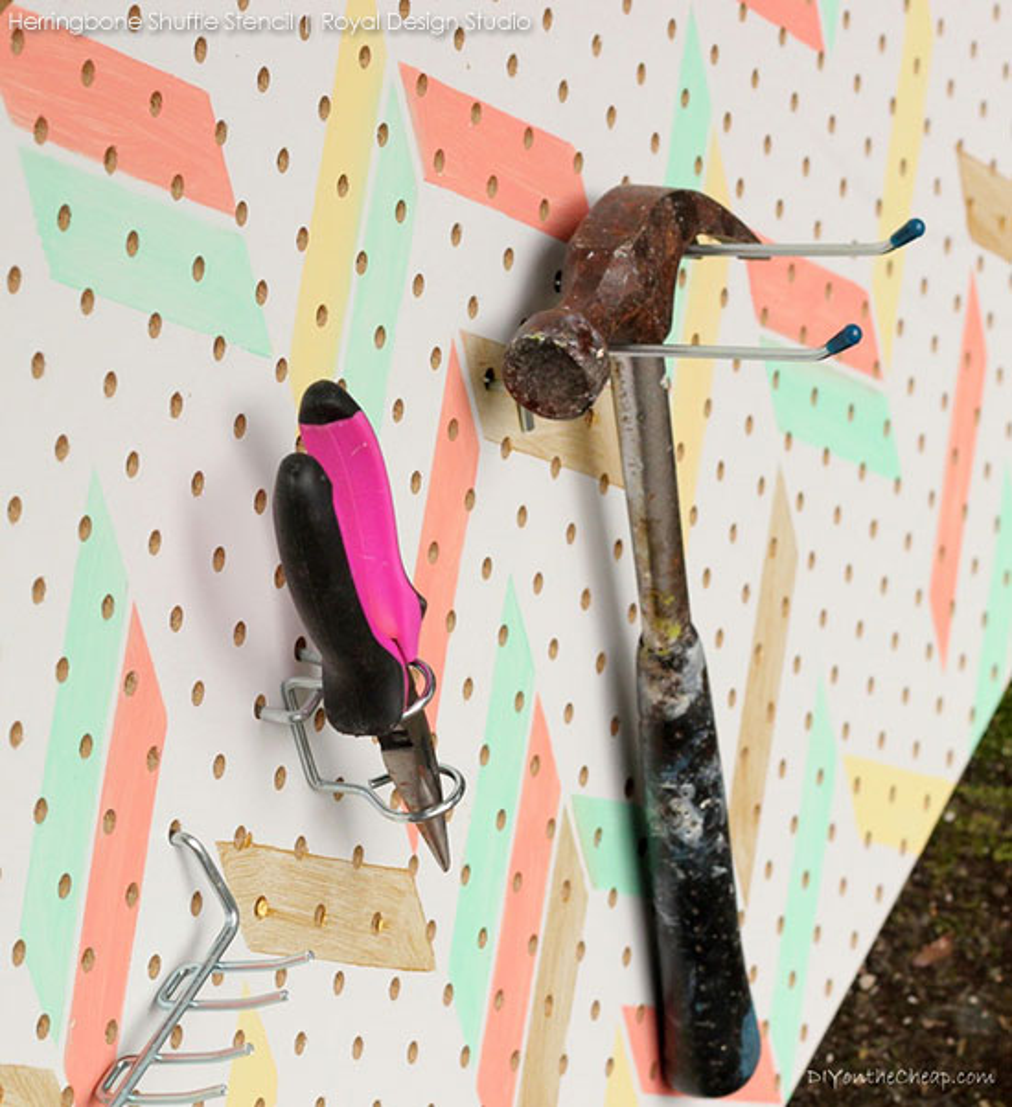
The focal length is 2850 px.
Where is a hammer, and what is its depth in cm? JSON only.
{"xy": [672, 650], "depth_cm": 102.6}
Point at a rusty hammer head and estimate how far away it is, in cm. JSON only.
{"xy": [611, 293], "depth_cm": 95.4}
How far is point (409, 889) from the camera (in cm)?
97.2
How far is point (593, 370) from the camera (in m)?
0.924
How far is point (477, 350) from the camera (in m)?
0.973
